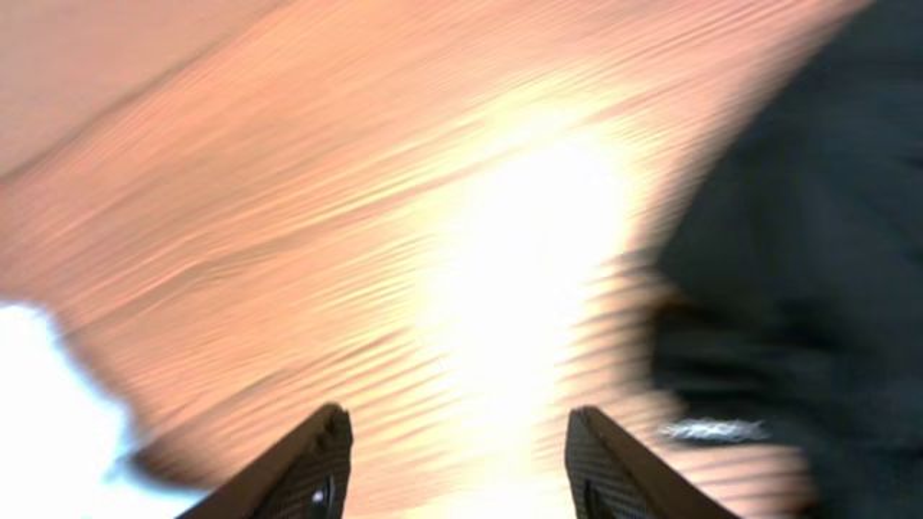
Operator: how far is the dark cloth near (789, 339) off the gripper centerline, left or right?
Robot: Right 17.8 cm.
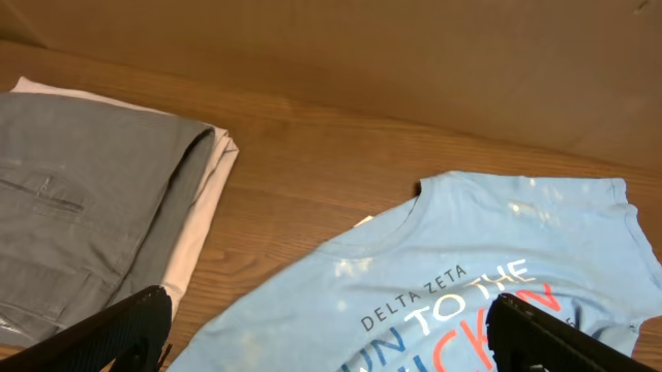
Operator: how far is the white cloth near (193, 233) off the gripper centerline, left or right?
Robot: Left 16.4 cm.
